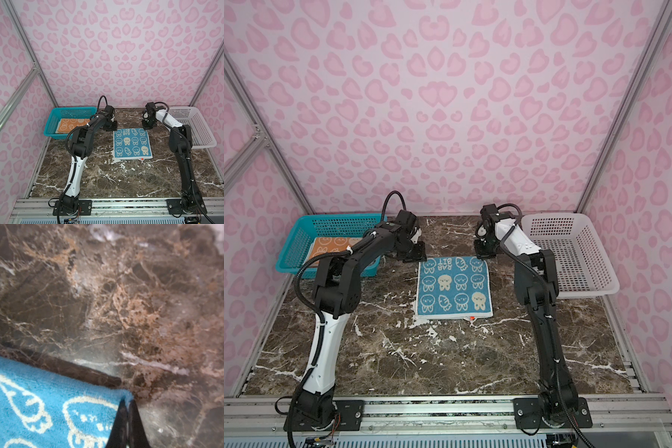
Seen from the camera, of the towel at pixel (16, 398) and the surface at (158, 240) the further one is the towel at pixel (16, 398).
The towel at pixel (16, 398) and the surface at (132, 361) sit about 4.1 inches from each other.
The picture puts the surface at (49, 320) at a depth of 3.9 inches.
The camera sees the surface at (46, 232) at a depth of 3.3 inches.
